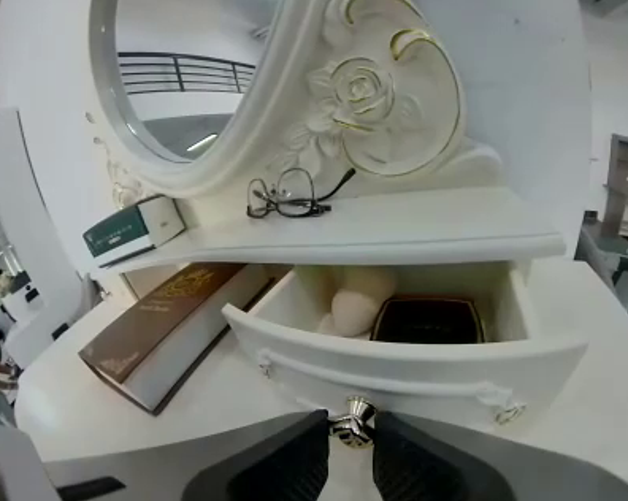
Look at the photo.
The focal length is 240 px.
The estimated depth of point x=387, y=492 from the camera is 68 millimeters.
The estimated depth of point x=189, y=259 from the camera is 234 millimeters.
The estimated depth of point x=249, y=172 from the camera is 301 millimeters.
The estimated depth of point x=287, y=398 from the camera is 153 millimeters.
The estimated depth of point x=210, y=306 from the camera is 236 millimeters.
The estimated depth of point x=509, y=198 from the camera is 148 millimeters.
